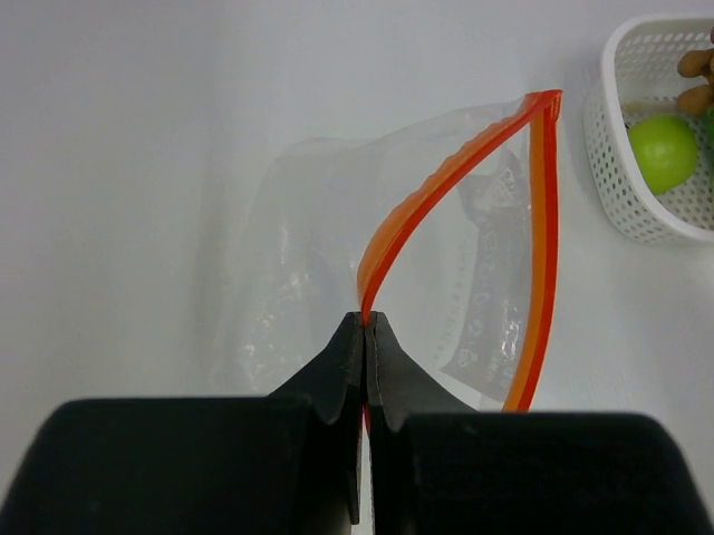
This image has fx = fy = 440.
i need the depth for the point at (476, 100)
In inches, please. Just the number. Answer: 19.2
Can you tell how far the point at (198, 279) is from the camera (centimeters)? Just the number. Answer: 41.3
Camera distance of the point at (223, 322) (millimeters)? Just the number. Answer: 404
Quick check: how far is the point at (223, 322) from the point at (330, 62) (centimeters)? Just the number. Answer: 30.9
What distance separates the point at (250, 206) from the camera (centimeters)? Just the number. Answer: 43.6
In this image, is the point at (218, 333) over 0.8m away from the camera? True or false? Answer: False.
